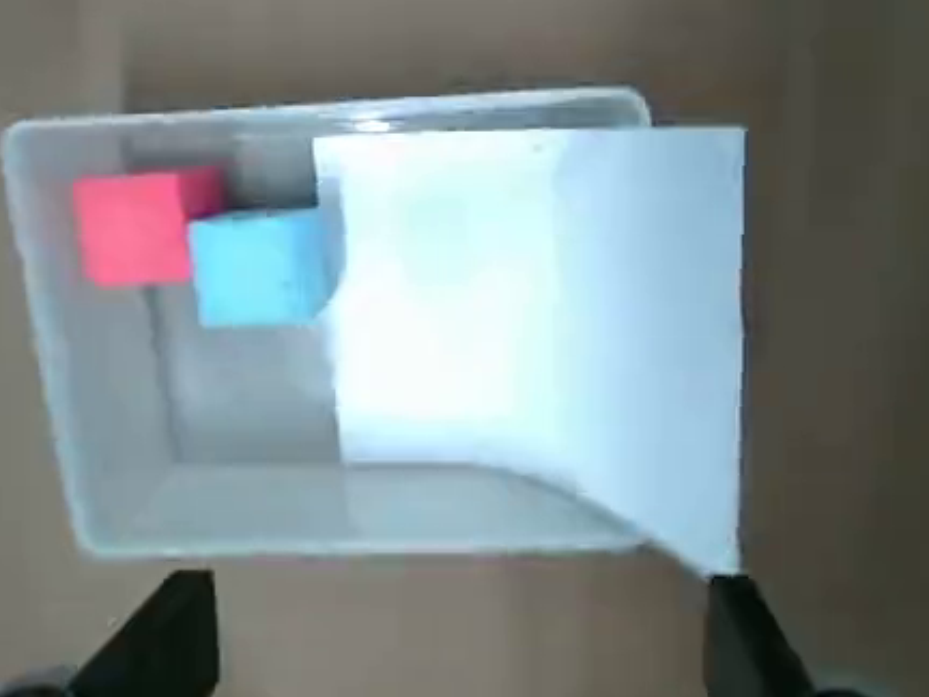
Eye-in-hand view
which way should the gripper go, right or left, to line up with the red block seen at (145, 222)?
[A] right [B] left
B

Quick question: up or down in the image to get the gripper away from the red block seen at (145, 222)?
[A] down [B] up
A

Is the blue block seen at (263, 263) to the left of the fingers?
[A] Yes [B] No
A

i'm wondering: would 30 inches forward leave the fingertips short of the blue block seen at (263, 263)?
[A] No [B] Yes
A

